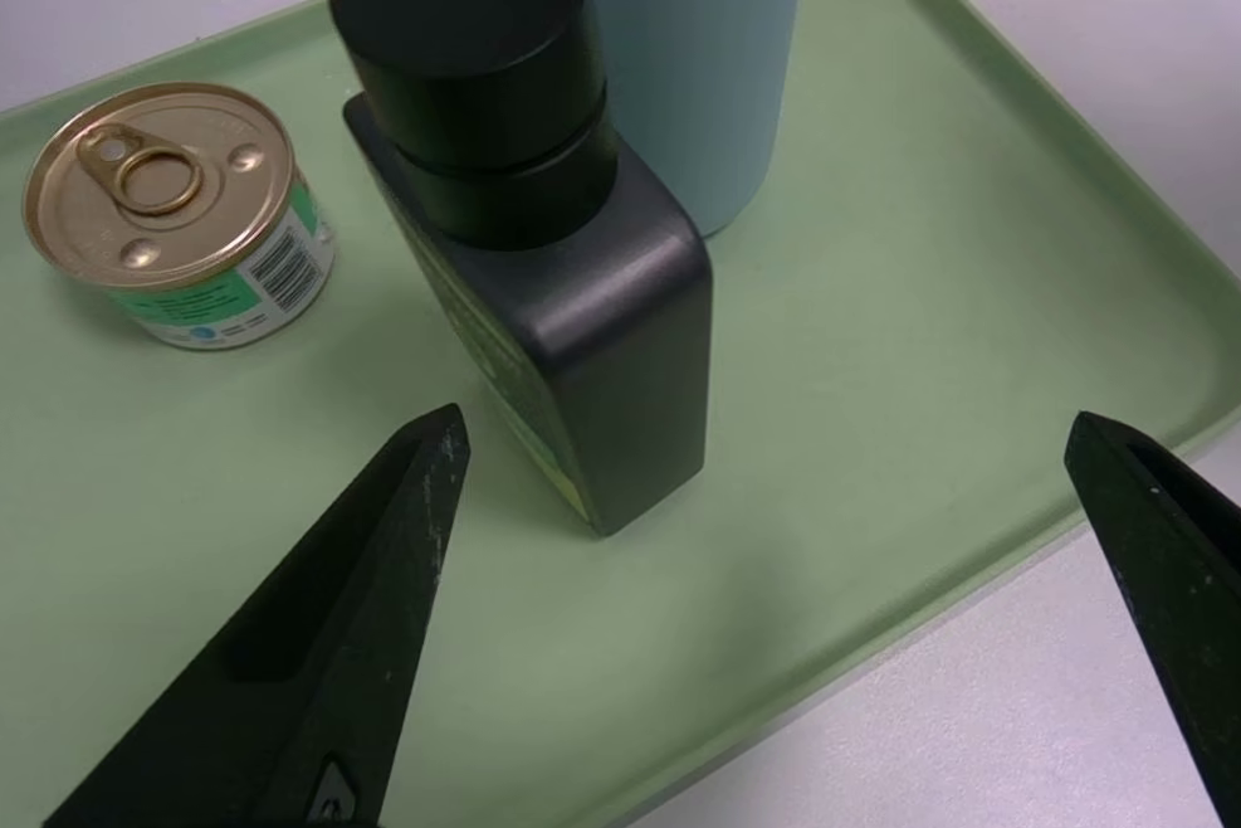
Question: Any idea how wide the can at [170, 212] is?
A) 9.2 centimeters
B) 13.8 centimeters
C) 6.1 centimeters
D) 20.8 centimeters
Answer: C) 6.1 centimeters

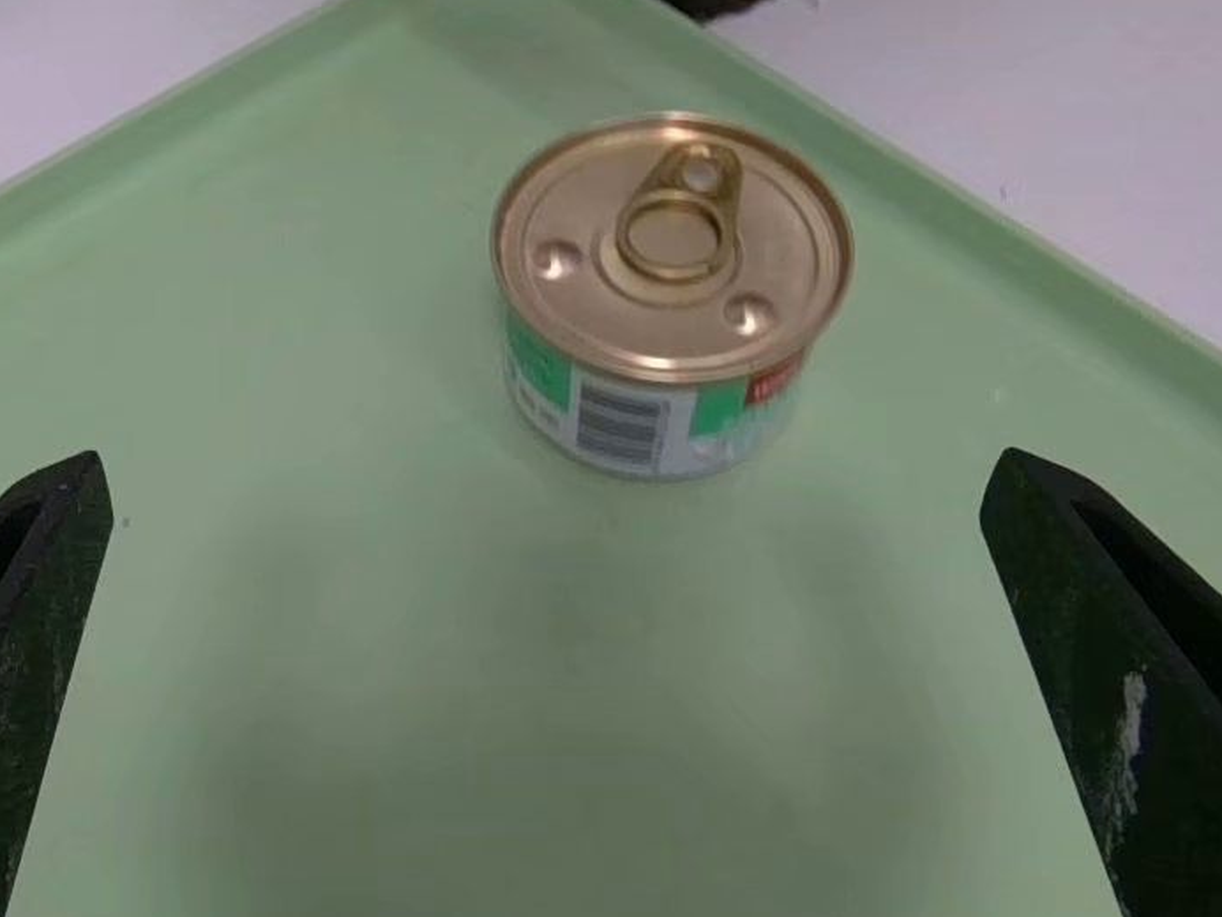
Question: Any idea how wide the small round tin can at [673, 232] is?
A) 6.4 centimeters
B) 3.1 centimeters
Answer: A) 6.4 centimeters

